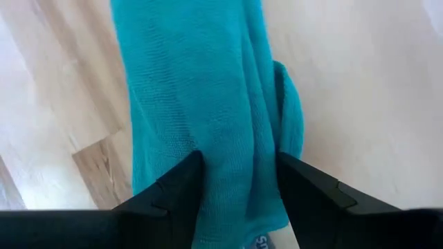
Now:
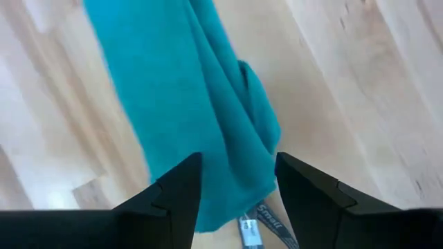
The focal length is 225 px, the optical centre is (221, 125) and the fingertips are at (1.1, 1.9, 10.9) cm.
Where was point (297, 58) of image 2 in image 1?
out of view
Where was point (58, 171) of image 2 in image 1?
[55, 129]
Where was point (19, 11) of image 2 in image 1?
out of view
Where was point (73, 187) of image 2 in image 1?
[75, 150]
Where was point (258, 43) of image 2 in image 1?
out of view
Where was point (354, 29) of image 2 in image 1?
out of view
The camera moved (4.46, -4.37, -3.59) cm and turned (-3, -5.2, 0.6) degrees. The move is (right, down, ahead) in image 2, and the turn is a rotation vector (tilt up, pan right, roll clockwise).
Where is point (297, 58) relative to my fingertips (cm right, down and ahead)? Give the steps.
In image 1: out of view, so can't triangulate
Depth by eye ≈ 14.1 cm
Right of the camera = (x − centre x) × depth / focal length = (297 − 221) × 14.1 / 225 = 4.8 cm
Down from the camera = (y − centre y) × depth / focal length = (58 − 125) × 14.1 / 225 = -4.2 cm
From the fingertips = (right, down, depth) − fingertips = (4.8, -4.2, 14.1) − (1.1, 1.9, 10.9) = (3.7, -6.1, 3.2) cm
Between the fingers? no
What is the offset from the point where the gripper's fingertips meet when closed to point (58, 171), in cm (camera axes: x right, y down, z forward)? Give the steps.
In image 1: (55, 129)
Lens distortion: small
Without the rotation = (55, 129) rotated by (3, 5.2, -0.6) degrees = (85, 119)
Shift in y = 119 − 171 = -52 px
Pixels from centre = 119 − 125 = -6 px
Depth = (focal length × move down − pixels from centre × move ahead) / shift = (225 × (-4.37) − (-6) × (-3.59)) / (-52) = (-983.25 − 21.54) / (-52) = -1004.79 / (-52) = 19.3 cm
Right of the camera ≈ -14.2 cm
Down from the camera ≈ 4.0 cm
From the fingertips = (right, down, depth) − fingertips = (-14.2, 4.0, 19.3) − (1.1, 1.9, 10.9) = (-15.3, 2.1, 8.4) cm
Between the fingers? no
